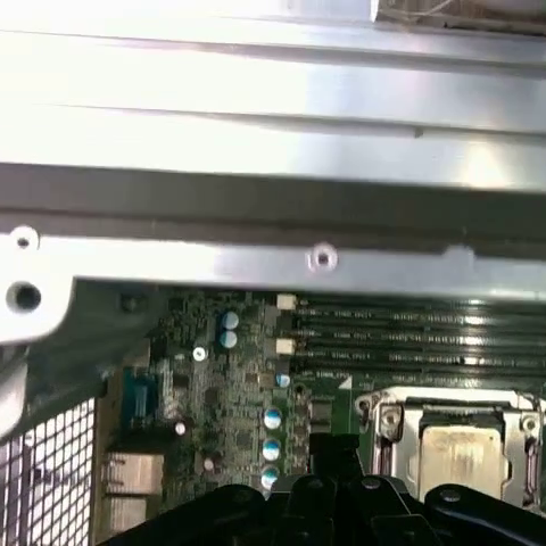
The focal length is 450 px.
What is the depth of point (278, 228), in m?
0.075
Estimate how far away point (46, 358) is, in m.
0.101
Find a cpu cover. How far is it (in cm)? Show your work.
Pixel: (453, 403)
Endpoints: (360, 432), (541, 452)
Apparent size = √((541 − 360)² + (452 − 432)²) = 182 px
Physical size ≈ 8.9 cm
Distance = focal length × physical size / apparent size = 450 × 8.9 / 182 = 22.0 cm
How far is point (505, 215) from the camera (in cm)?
7.5
